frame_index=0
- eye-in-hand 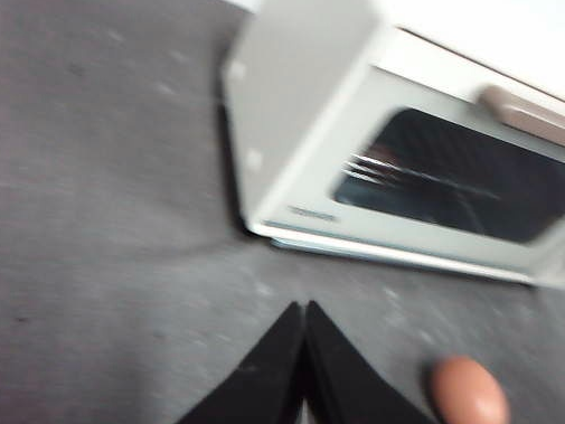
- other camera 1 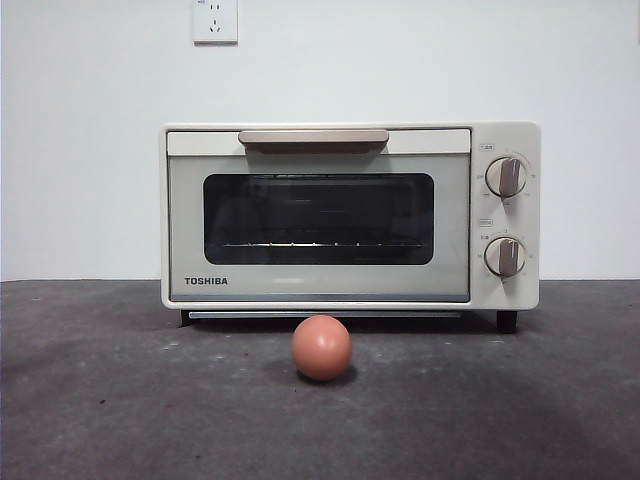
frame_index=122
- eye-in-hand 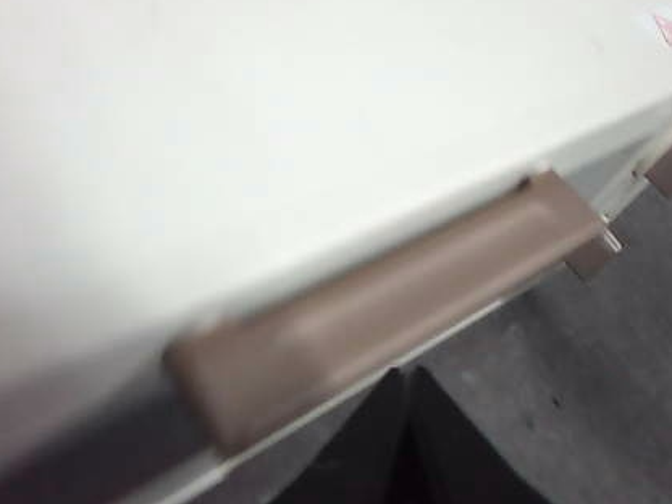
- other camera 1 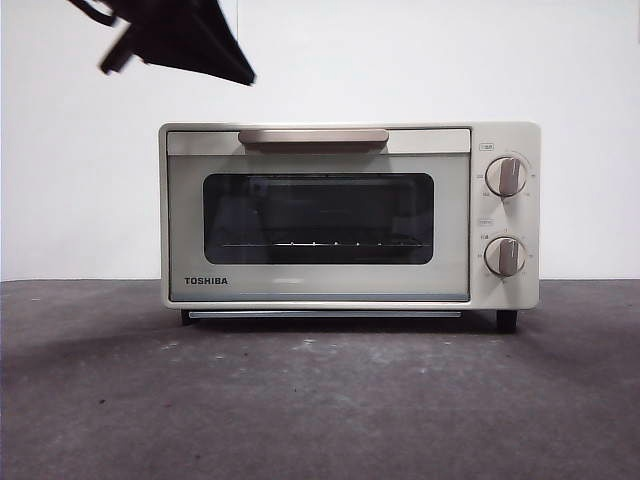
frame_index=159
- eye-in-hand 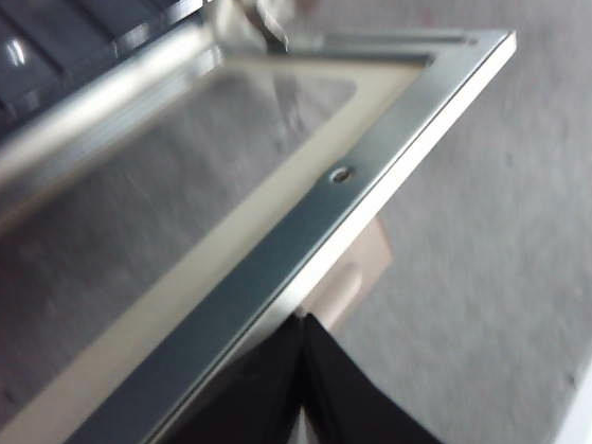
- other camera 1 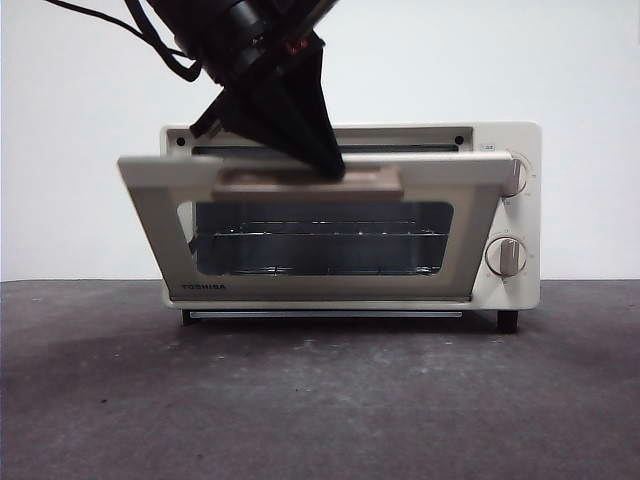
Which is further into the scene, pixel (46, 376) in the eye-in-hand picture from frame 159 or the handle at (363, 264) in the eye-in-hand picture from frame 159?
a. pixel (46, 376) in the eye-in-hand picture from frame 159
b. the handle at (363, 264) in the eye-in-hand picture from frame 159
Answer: a
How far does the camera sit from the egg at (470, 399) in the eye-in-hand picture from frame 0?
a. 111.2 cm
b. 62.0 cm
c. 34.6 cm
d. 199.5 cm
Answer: c
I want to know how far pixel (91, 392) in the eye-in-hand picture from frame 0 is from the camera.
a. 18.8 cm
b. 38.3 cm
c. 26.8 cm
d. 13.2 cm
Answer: c
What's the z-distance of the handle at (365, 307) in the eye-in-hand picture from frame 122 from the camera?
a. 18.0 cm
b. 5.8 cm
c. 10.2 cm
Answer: a
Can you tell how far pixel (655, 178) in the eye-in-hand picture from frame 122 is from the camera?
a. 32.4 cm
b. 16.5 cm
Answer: a
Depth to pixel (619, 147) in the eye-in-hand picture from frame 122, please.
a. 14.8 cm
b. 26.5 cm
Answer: b
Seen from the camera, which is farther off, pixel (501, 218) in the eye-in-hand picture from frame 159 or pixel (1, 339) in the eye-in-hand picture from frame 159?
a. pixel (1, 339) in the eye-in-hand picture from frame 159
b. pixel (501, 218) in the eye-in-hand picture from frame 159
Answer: b
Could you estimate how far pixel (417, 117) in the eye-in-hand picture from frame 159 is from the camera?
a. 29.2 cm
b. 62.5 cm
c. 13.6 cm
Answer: c
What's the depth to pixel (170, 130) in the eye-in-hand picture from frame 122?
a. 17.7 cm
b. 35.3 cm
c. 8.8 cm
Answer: a
